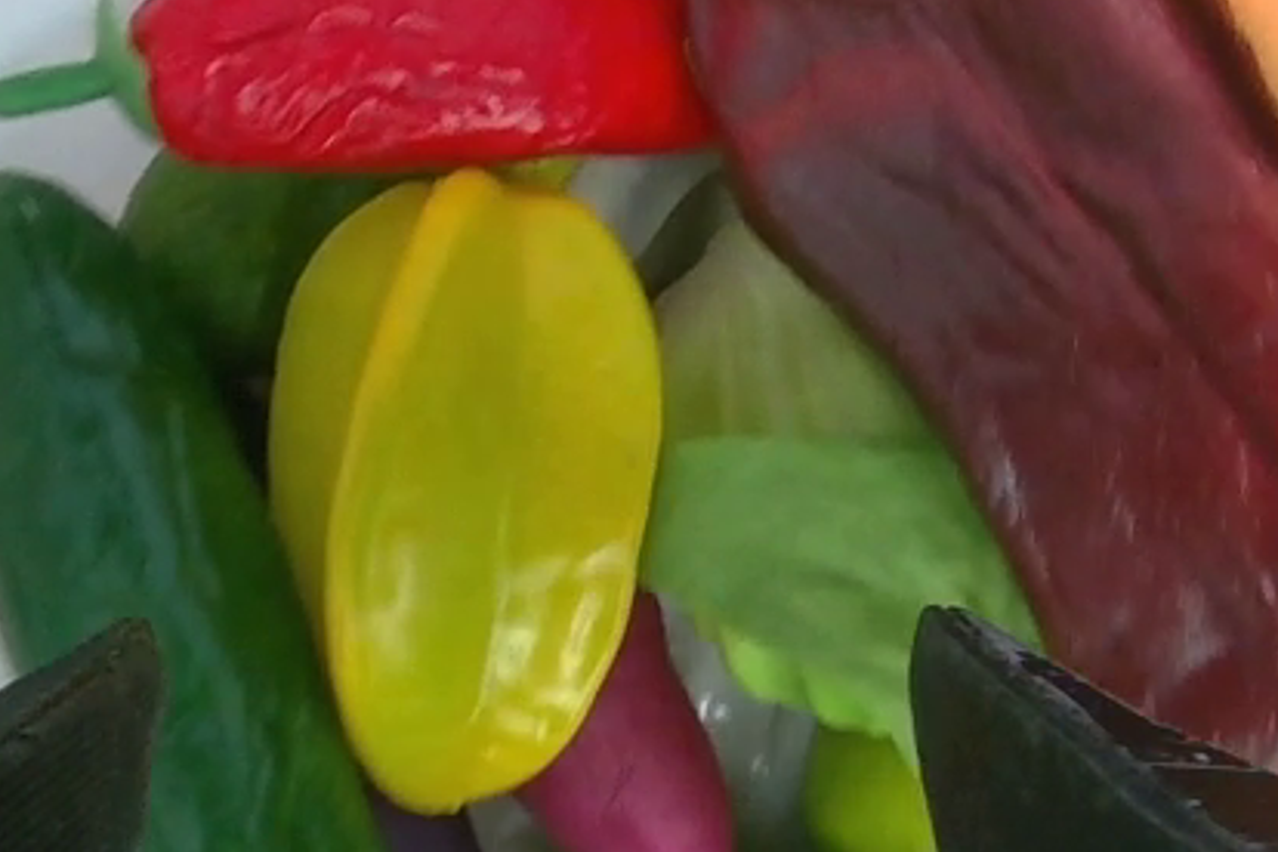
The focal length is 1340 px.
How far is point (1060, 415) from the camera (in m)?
0.166
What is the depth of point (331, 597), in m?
0.185
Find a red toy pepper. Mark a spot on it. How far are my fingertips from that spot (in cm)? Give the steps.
Where the fingertips would meet: pixel (543, 643), depth ≈ 14.9 cm
Red toy pepper: pixel (316, 60), depth ≈ 17.6 cm
Ahead = object depth − fingertip depth = 17.6 − 14.9 = 2.7 cm
Right of the fingertips ≈ -3.0 cm
Down from the fingertips ≈ -7.3 cm
Straight-line distance = √(ahead² + right² + down²) = √(2.7² + (-3.0)² + (-7.3)²) = 8.3 cm
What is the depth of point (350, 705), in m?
0.191
